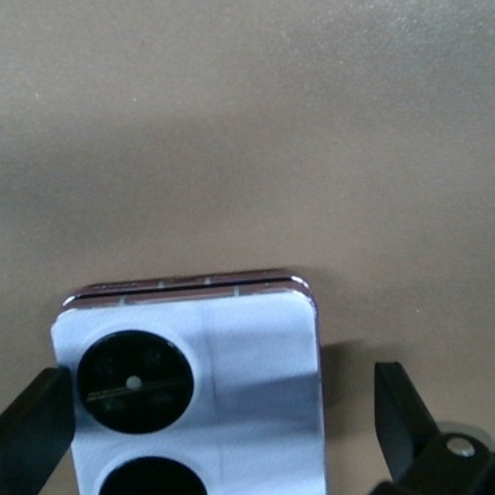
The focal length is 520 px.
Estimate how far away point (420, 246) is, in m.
0.151
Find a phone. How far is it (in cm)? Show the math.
Position in the image: (196, 370)
Endpoints: (75, 403), (321, 384)
Size in the image = √((321 − 75)² + (403 − 384)²) = 247 px
Physical size ≈ 6.7 cm
Distance = focal length × physical size ÷ size in the image = 520 × 6.7 ÷ 247 = 14.1 cm
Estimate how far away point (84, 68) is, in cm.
13.7
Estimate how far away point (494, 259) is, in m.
0.153
